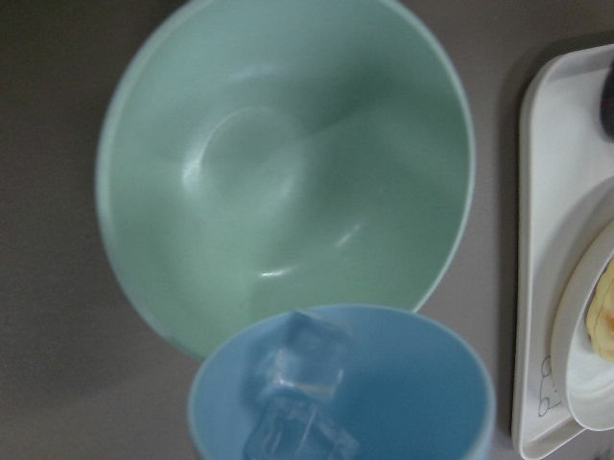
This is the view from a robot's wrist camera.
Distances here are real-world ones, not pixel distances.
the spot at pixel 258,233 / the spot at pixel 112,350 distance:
8.3 centimeters
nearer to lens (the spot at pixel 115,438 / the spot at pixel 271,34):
the spot at pixel 271,34
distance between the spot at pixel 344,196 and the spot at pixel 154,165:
9.1 centimeters
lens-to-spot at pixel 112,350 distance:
19.9 centimeters
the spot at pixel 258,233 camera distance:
21.0 centimeters
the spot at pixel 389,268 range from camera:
22.2 centimeters
